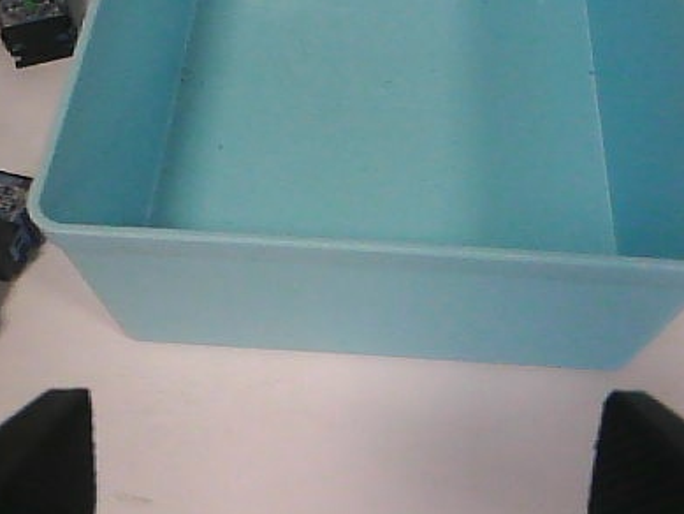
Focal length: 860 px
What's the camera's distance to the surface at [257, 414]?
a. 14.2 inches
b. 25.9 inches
a.

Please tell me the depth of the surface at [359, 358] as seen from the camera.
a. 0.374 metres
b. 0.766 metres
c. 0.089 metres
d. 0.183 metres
a.

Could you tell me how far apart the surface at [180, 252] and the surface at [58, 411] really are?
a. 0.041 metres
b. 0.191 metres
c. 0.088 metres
b.

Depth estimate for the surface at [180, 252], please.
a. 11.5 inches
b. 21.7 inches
a.

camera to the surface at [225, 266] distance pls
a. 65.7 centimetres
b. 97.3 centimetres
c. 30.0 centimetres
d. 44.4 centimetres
c.

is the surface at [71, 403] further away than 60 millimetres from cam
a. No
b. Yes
b.

